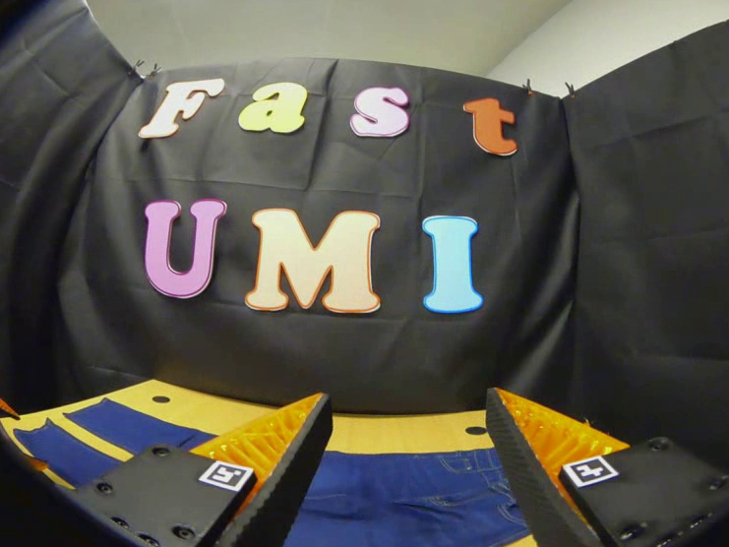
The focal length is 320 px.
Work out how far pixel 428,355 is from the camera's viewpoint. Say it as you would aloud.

eight hundred thirty millimetres

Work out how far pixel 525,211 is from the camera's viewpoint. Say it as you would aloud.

eight hundred fifty-four millimetres

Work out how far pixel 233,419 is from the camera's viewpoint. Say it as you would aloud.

six hundred eighty-two millimetres

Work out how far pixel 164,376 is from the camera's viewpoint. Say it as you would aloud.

eight hundred twenty-seven millimetres

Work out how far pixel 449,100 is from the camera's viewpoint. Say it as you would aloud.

eight hundred seventy-two millimetres

